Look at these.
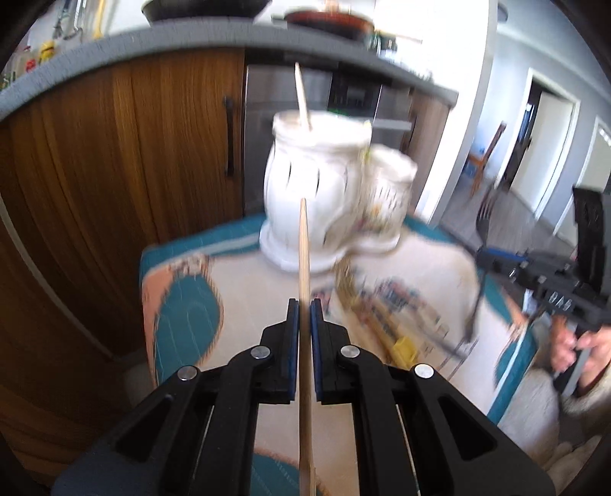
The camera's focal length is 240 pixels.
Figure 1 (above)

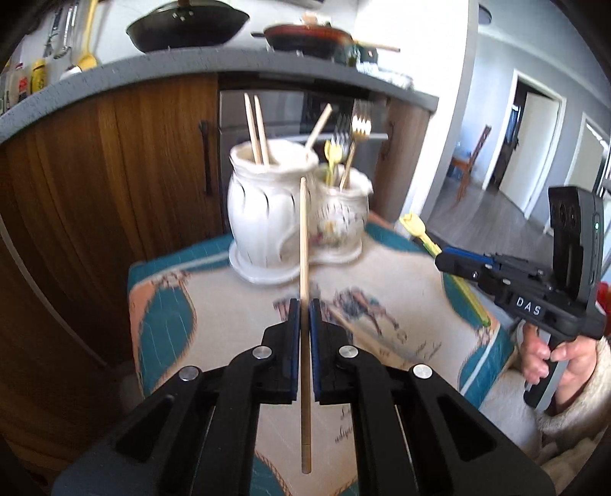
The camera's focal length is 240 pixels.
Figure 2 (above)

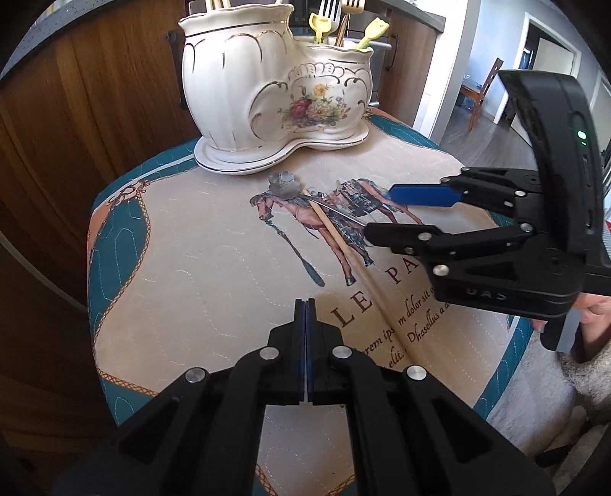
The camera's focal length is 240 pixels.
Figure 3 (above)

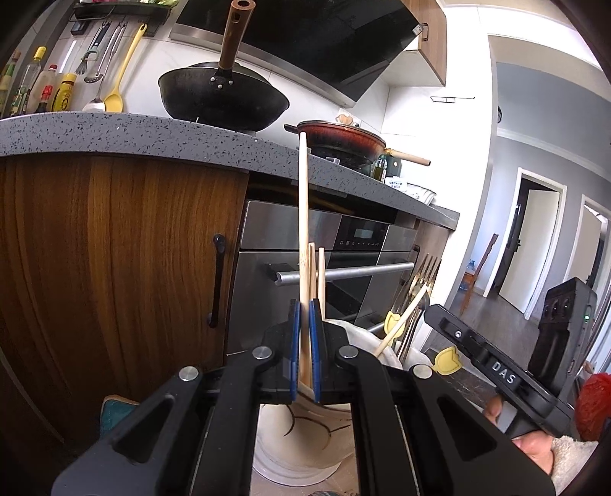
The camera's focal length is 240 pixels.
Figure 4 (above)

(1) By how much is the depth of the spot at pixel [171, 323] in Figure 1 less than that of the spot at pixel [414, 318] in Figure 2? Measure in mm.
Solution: 77 mm
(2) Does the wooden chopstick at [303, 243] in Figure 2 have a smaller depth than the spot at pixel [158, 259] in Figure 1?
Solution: yep
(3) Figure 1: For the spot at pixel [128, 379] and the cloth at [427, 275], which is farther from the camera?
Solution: the spot at pixel [128, 379]
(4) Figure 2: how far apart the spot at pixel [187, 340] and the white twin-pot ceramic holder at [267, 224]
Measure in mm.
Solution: approximately 145 mm
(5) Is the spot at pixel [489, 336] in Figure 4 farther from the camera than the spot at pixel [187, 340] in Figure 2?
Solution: yep
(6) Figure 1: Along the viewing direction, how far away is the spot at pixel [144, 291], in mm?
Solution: approximately 214 mm
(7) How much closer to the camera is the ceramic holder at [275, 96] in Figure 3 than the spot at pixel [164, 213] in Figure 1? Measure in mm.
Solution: 231 mm
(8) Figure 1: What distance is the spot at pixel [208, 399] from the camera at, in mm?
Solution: approximately 63 mm
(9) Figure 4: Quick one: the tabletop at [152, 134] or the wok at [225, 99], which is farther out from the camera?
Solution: the wok
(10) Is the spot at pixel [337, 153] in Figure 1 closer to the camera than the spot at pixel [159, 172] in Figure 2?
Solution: yep
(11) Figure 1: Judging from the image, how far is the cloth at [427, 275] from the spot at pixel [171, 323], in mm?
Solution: approximately 302 mm
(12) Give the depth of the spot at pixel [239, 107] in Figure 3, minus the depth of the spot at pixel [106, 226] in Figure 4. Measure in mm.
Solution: -69 mm
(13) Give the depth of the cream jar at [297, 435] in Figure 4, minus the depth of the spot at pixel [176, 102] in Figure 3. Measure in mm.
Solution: -195 mm
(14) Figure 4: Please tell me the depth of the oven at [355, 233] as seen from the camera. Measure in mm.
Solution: approximately 496 mm
